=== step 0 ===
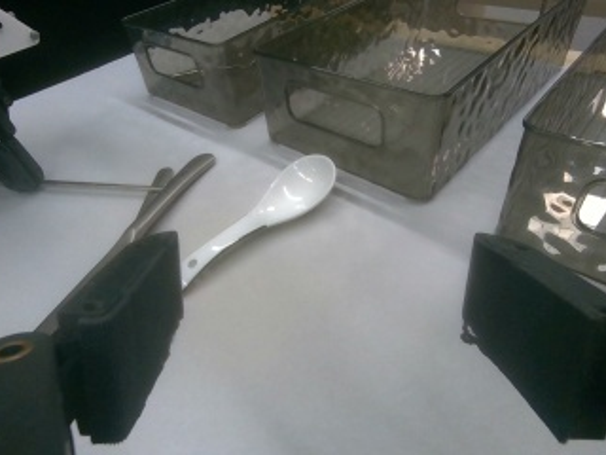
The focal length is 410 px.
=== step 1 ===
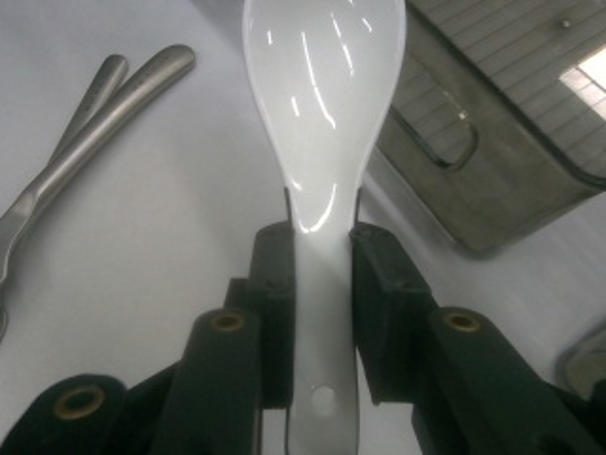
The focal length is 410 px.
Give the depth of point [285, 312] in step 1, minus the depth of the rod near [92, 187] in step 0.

-255 mm

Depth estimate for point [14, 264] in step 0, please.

269 mm

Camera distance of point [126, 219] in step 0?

294 mm

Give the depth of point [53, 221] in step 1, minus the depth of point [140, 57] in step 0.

-228 mm

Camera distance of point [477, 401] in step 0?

183 mm

